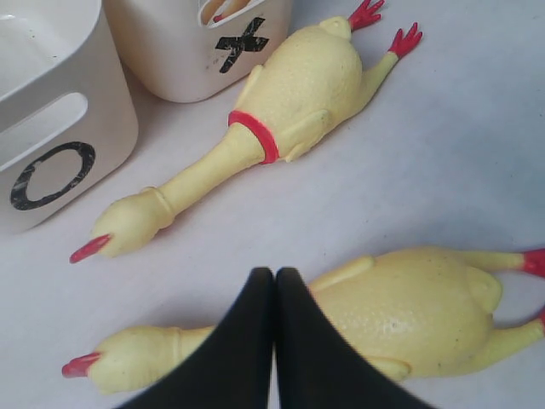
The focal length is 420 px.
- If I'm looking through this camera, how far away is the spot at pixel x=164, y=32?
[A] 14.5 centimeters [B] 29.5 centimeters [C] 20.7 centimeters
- B
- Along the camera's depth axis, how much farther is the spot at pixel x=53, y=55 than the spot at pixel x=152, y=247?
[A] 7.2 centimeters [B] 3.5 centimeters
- A
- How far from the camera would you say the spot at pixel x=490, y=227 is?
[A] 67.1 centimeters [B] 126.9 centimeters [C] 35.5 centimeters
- C
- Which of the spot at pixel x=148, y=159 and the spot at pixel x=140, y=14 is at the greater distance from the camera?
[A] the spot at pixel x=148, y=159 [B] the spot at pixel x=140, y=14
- A
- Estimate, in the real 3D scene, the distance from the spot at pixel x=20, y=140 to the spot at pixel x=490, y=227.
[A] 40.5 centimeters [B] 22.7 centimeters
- A
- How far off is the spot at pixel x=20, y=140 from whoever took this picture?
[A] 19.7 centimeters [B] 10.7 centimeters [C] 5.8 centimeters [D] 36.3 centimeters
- D
